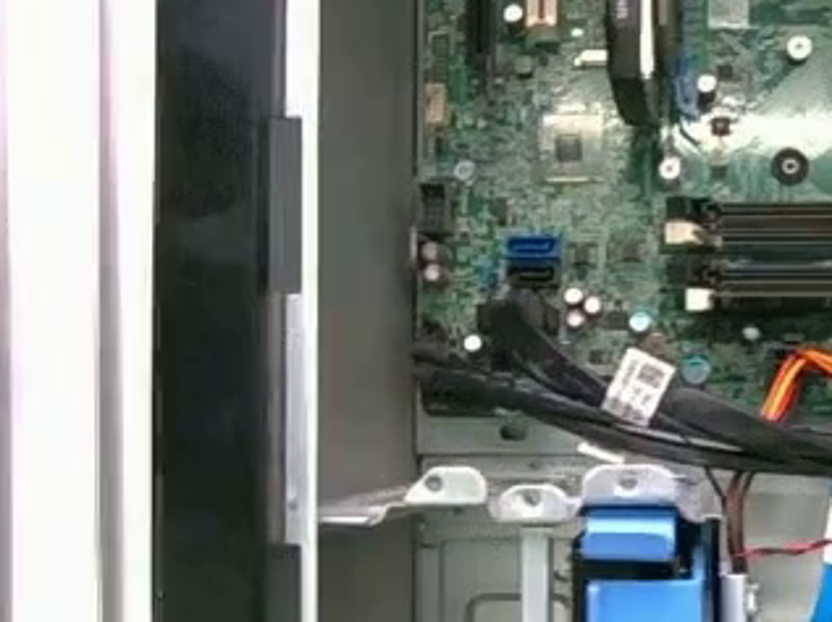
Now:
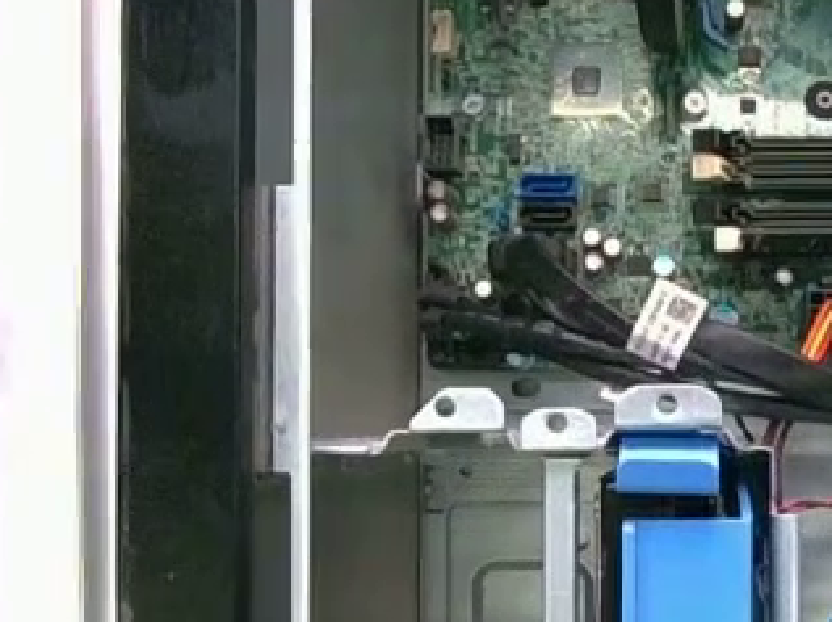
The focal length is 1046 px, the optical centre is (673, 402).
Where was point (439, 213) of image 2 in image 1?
[432, 273]
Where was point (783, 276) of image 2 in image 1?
[750, 332]
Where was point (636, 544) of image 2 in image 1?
[600, 603]
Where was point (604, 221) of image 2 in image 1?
[586, 279]
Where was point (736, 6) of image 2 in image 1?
[707, 81]
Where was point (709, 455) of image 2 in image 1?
[666, 526]
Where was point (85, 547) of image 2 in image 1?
[103, 578]
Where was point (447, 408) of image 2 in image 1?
[435, 485]
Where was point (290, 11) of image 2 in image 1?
[298, 141]
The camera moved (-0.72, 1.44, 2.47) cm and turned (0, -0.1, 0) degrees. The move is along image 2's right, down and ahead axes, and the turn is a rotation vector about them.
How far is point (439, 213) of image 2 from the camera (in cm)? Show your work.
Same point in image 1: (432, 273)
Lens distortion: small
With the camera's turn undone = (432, 273) rotated by (0, 0.1, 0) degrees = (434, 273)
Shift in y = 273 - 213 = 60 px
Pixels from centre = 273 - 402 = -129 px
Depth = (focal length × move down - pixels from centre × move ahead) / shift = (1046 × 1.44 - (-129) × 2.47) / 60 = (1506.24 - (-318.63)) / 60 = 1824.87 / 60 = 30.4 cm
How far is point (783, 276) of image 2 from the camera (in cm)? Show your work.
Same point in image 1: (750, 332)
Lens distortion: small
With the camera's turn undone = (750, 332) rotated by (0, 0.1, 0) degrees = (752, 332)
Shift in y = 332 - 276 = 56 px
Pixels from centre = 332 - 402 = -70 px
Depth = (focal length × move down - pixels from centre × move ahead) / shift = (1046 × 1.44 - (-70) × 2.47) / 56 = (1506.24 - (-172.9)) / 56 = 1679.14 / 56 = 30.0 cm
